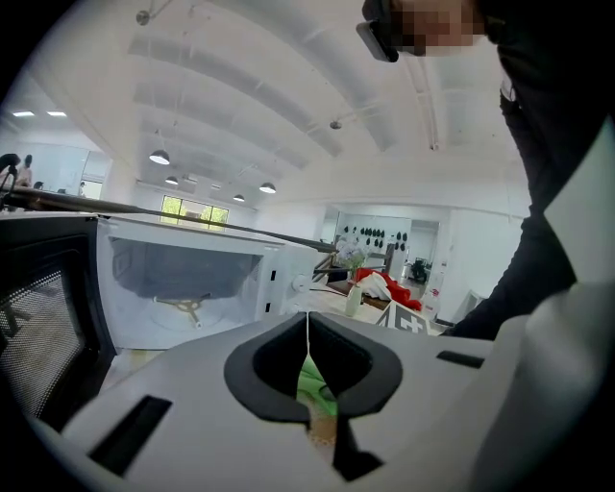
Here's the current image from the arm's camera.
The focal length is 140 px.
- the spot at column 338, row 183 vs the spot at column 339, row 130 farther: the spot at column 338, row 183
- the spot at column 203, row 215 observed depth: 18.3 ft
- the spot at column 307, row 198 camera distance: 14.8 ft
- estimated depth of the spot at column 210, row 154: 12.5 ft
